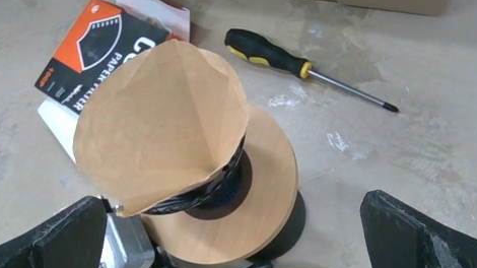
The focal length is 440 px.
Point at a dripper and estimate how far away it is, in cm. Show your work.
Pixel: (259, 185)
Opposite edges: (187, 261), (294, 153)
Span in pixels = sqrt((294 - 187)**2 + (261 - 153)**2) = 152 px
True span ~ 10.2 cm
Distance from the camera = focal length * true span / span in pixels = 440 * 10.2 / 152 = 29.5 cm
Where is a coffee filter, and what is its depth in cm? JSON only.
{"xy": [157, 125], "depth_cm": 24.6}
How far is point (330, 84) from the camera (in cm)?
45.4
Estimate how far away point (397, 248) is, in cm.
11.3
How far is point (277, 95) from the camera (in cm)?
47.3
